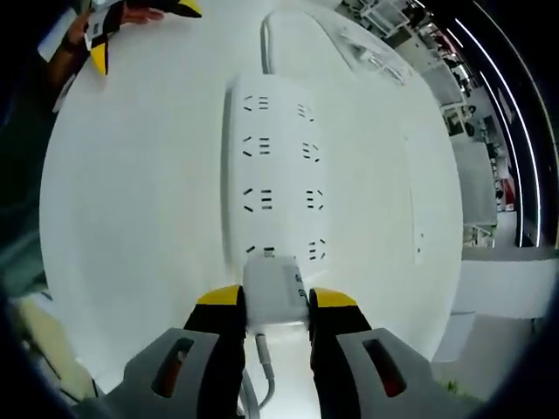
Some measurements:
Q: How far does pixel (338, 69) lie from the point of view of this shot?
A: Roughly 243 millimetres
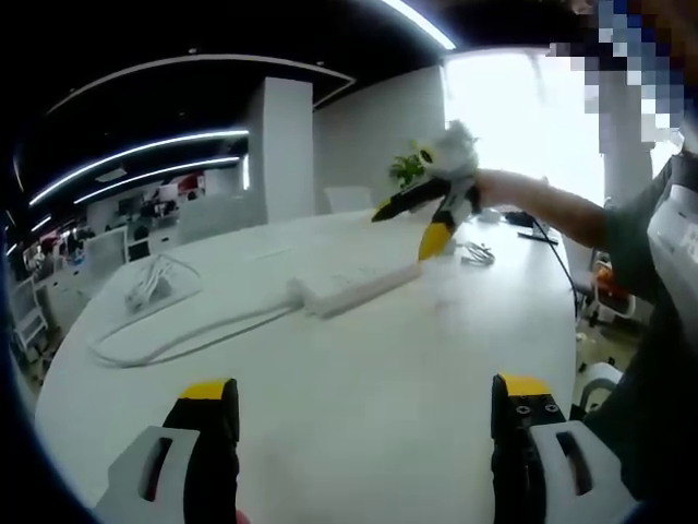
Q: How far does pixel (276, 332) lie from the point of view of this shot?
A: Roughly 198 millimetres
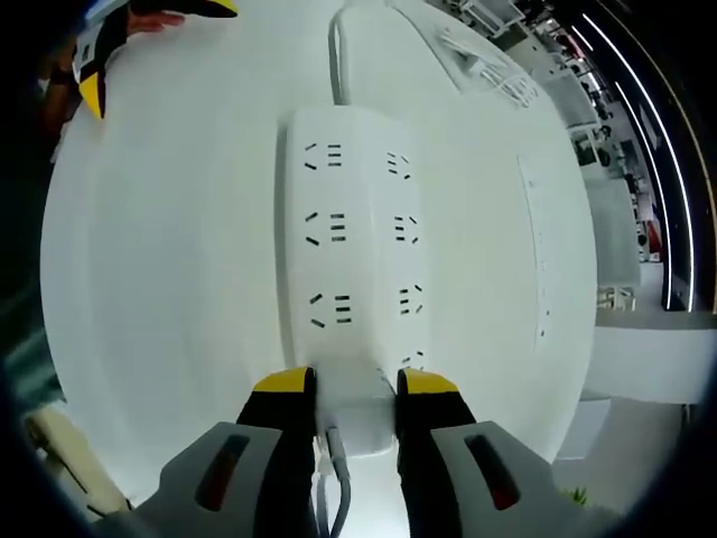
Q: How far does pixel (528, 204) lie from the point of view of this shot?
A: Roughly 270 millimetres
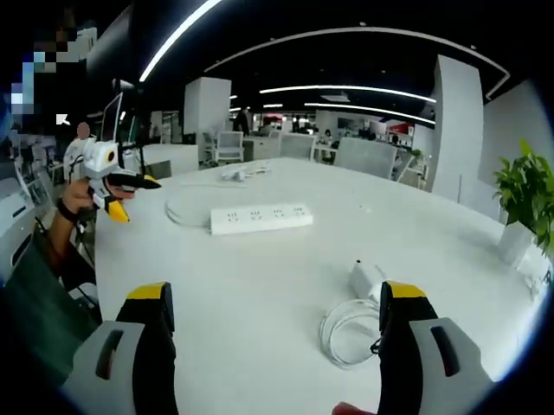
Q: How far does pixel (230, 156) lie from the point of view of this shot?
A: Roughly 3023 millimetres
